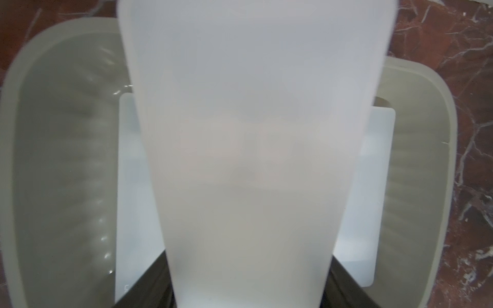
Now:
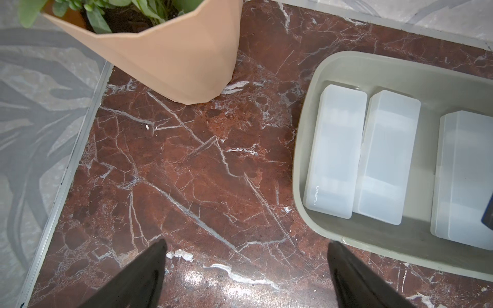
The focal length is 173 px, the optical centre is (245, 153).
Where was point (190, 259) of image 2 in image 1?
out of view
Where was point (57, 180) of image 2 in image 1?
out of view
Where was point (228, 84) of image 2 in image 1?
out of view
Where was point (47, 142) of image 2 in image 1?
out of view
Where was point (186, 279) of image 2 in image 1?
out of view
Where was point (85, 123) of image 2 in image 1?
out of view
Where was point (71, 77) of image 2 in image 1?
out of view
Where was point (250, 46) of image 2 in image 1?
out of view
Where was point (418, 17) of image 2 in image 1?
out of view
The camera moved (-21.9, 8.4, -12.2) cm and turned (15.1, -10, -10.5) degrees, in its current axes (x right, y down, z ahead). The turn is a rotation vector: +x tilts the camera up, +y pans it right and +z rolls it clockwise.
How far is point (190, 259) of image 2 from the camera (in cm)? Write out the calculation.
Match in image 1: out of view, so can't triangulate
Depth: about 28.1 cm
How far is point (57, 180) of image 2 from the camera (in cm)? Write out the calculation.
Match in image 1: out of view, so can't triangulate
Depth: about 34.0 cm
